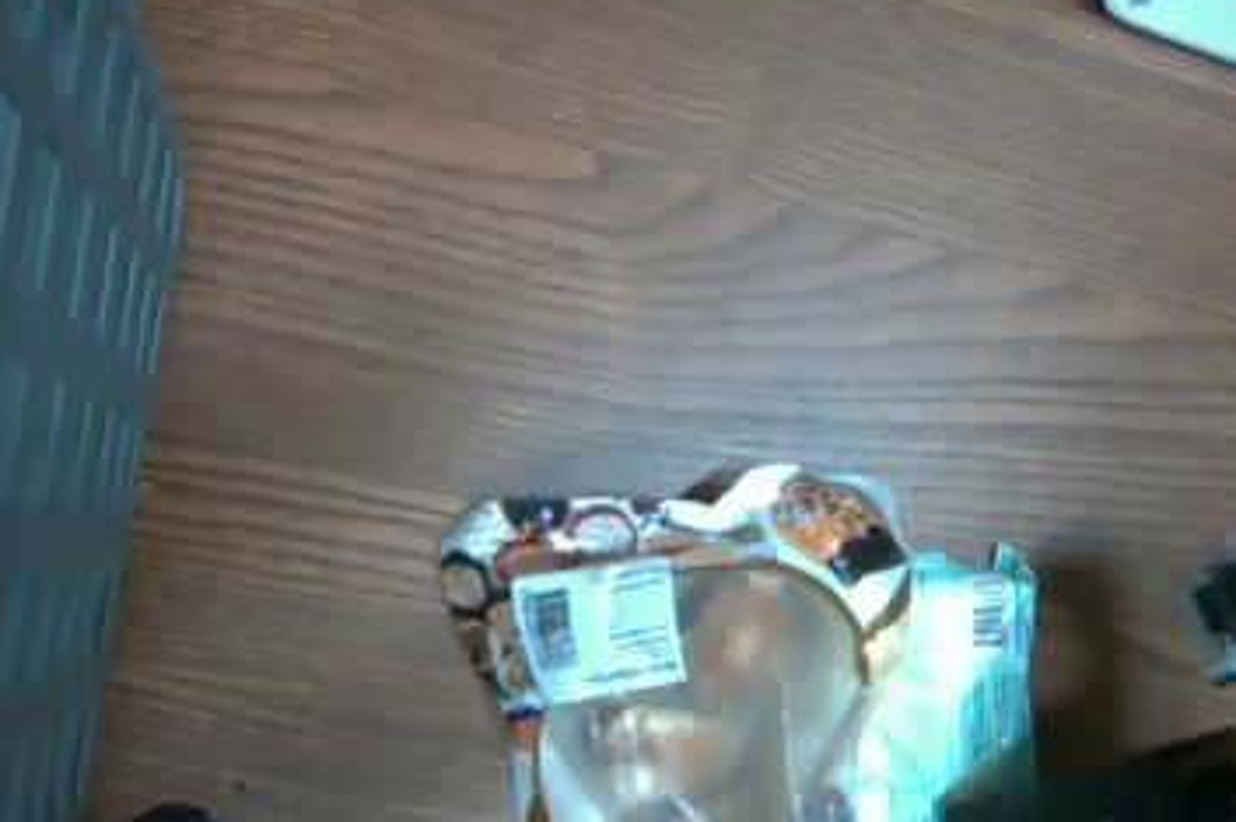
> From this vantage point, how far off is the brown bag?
37.2 centimeters
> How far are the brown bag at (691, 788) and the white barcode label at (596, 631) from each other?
6.9 centimeters
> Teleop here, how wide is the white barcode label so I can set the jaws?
4.7 centimeters
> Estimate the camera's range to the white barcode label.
34.0 centimeters
